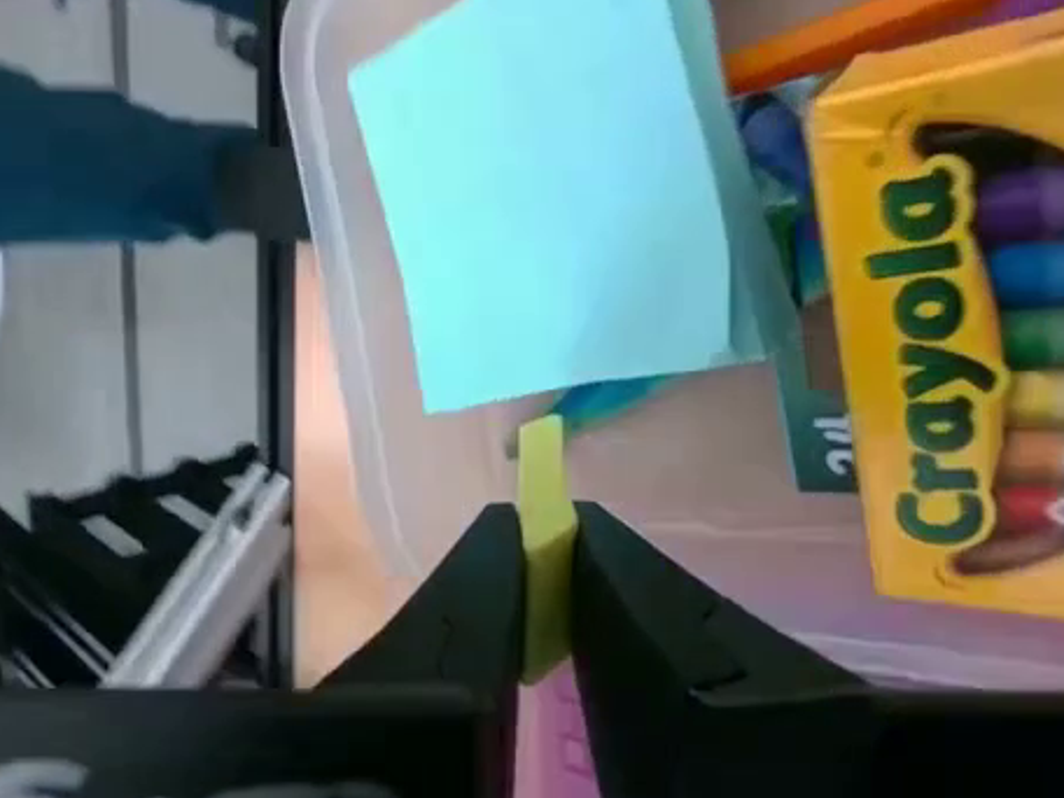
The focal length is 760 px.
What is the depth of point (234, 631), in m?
0.25
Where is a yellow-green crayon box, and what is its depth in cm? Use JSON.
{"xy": [1011, 134], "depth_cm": 7.8}
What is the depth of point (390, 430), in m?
0.18
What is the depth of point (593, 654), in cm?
8.4
